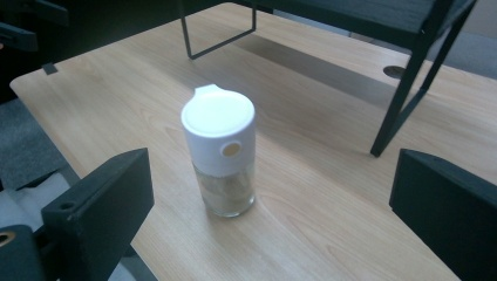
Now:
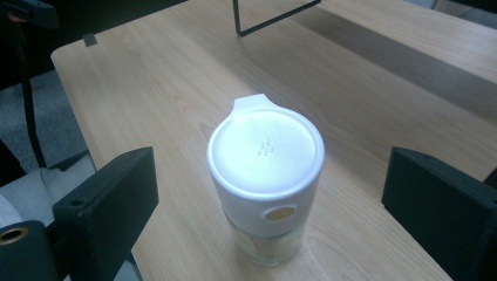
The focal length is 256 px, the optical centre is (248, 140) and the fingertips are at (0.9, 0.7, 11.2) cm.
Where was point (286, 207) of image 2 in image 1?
[234, 143]
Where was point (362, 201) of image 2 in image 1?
[297, 167]
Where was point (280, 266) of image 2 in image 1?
[240, 216]
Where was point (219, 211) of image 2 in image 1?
[190, 188]
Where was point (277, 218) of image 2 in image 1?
[230, 154]
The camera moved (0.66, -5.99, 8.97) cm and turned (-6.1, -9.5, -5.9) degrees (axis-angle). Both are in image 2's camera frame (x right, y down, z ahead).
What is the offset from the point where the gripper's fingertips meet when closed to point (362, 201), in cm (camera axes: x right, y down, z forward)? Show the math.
Same point in image 1: (297, 167)
Lens distortion: small
Corrected for the turn = (297, 167) rotated by (6.1, 9.5, 5.9) degrees = (341, 148)
Disparity in y = 148 - 201 = -53 px
Pixels from centre = 148 - 140 = 8 px
Depth = (focal length * move down - pixels from centre * move ahead) / disparity = (256 * (-5.99) - 8 * 8.97) / (-53) = (-1533.44 - 71.76) / (-53) = -1605.2 / (-53) = 30.3 cm
Right of the camera: about 13.6 cm
Down from the camera: about 7.3 cm
Offset = (right, down, depth) - fingertips = (13.6, 7.3, 30.3) - (0.9, 0.7, 11.2) = (12.7, 6.6, 19.1) cm
Would closing now pinch that exact spot? no
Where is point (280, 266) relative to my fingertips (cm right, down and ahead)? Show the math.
Same point in image 1: (240, 216)
Lens distortion: small
Corrected for the turn = (240, 216) rotated by (6.1, 9.5, 5.9) degrees = (276, 188)
Disparity in y = 188 - 266 = -78 px
Pixels from centre = 188 - 140 = 48 px
Depth = (focal length * move down - pixels from centre * move ahead) / disparity = (256 * (-5.99) - 48 * 8.97) / (-78) = (-1533.44 - 430.56) / (-78) = -1964 / (-78) = 25.2 cm
Right of the camera: about 3.2 cm
Down from the camera: about 12.5 cm
Offset = (right, down, depth) - fingertips = (3.2, 12.5, 25.2) - (0.9, 0.7, 11.2) = (2.3, 11.8, 14.0) cm
Would closing now pinch that exact spot? no
